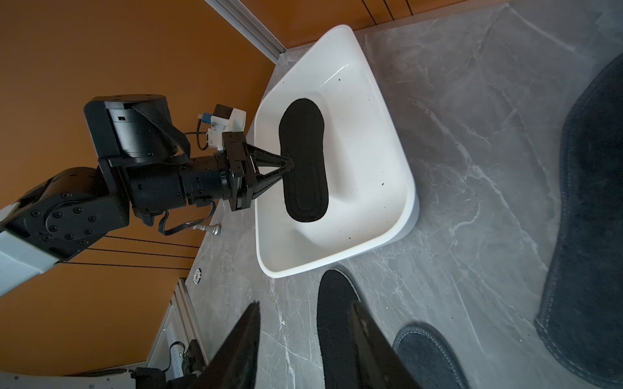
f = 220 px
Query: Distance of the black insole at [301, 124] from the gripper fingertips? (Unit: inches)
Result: 14 inches
